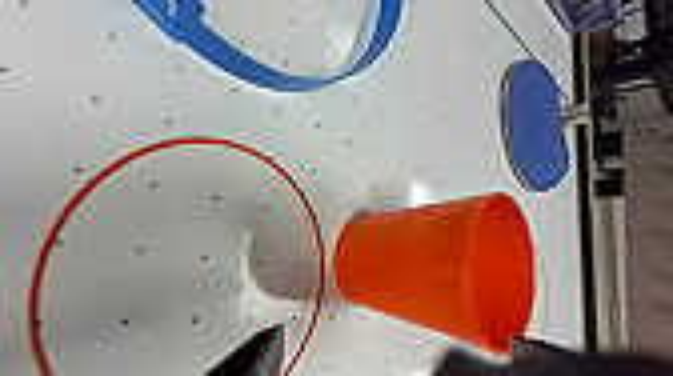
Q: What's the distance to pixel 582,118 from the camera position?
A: About 501 millimeters from the camera.
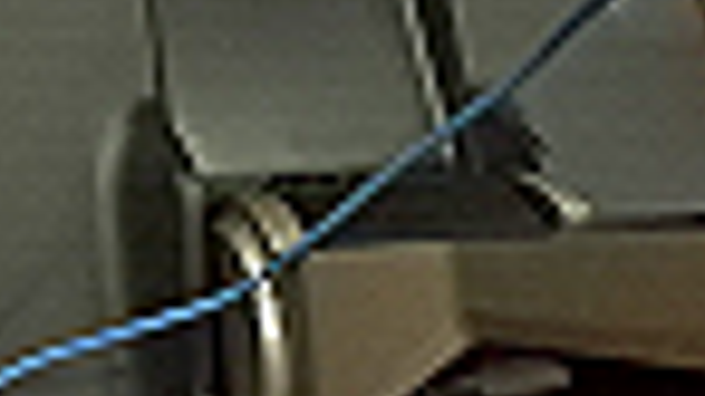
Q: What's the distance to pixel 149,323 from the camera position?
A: About 359 millimeters from the camera.
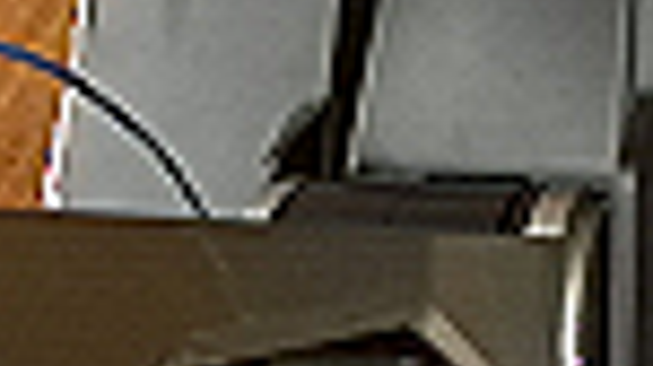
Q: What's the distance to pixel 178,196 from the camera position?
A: About 547 millimeters from the camera.
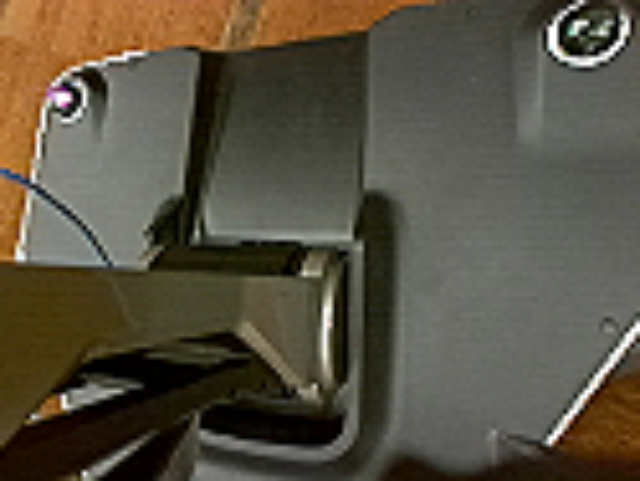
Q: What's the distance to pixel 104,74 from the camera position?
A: About 528 millimeters from the camera.
